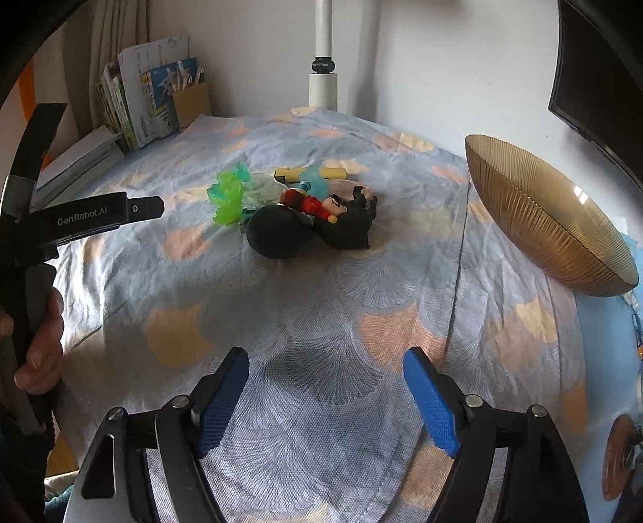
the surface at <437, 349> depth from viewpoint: 0.134 meters
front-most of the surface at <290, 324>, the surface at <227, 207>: the surface at <290, 324>
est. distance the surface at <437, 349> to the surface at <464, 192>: 0.223 meters
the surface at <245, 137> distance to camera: 0.347 meters
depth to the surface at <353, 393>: 0.119 meters
